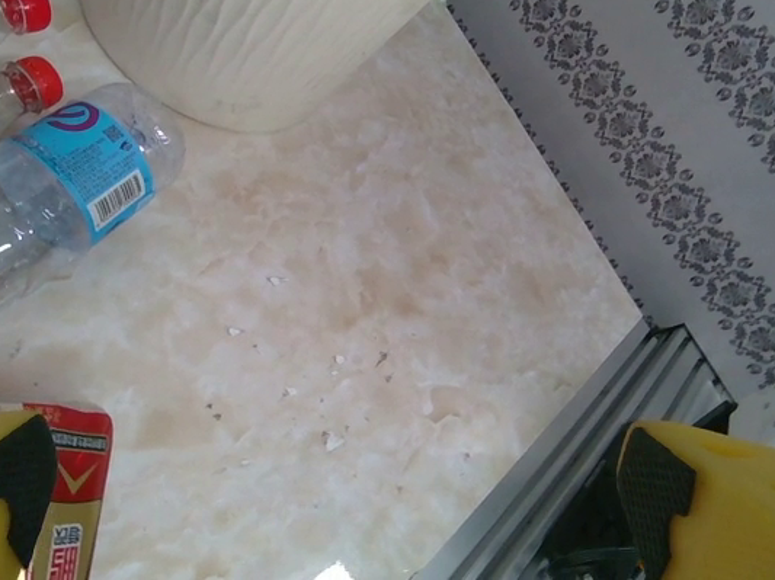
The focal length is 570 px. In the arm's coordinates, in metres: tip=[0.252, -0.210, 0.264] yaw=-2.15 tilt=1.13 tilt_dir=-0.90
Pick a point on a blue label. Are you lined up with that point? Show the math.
Blue label: at (82, 143)
Going straight down, the gripper lands at: (76, 534)
Offset right in the picture ≈ -0.042 m
Offset up in the picture ≈ 0.174 m
Picture right, in the arm's axes = (cos(yaw), sin(yaw)) = (cos(-2.15), sin(-2.15)) = (-0.547, -0.837)
Picture up, in the arm's axes = (-sin(yaw), cos(yaw)) = (0.837, -0.547)
Move = offset right × picture right + offset up × picture up = -0.042 × (-0.547, -0.837) + 0.174 × (0.837, -0.547) = (0.169, -0.060) m
New position = tip + move = (0.252, -0.210) + (0.169, -0.060) = (0.421, -0.270) m
Distance to move = √(0.169² + (-0.060)²) = 0.179 m
Lined up (within 0.02 m)? 0.179 ≥ 0.02, so no
